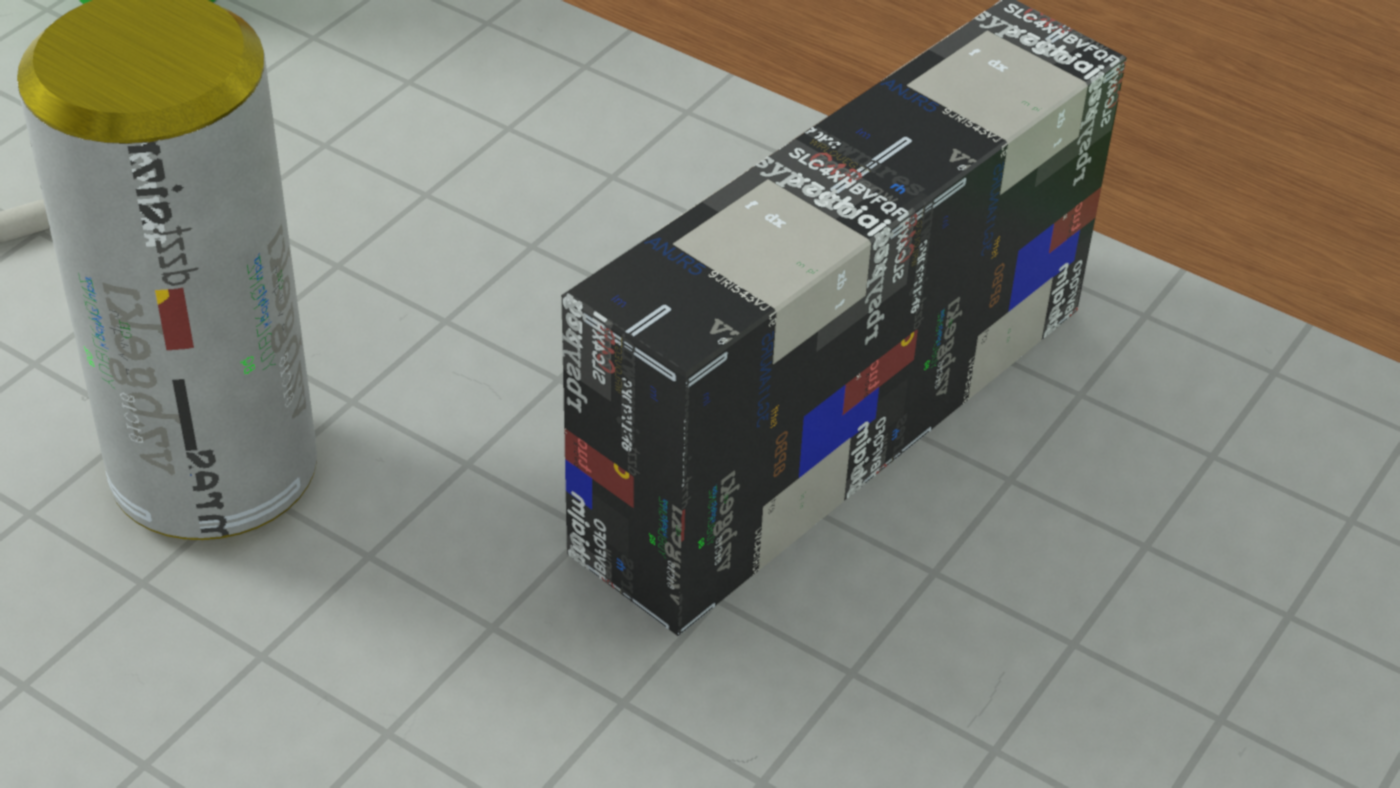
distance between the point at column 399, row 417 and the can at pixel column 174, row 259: 0.114m
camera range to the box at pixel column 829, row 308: 0.522m
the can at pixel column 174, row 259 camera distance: 0.499m
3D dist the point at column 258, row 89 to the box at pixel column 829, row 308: 0.138m
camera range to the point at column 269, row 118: 0.503m
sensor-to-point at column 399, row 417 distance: 0.601m
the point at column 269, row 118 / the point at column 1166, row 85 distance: 1.696m
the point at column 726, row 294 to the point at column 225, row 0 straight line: 0.298m
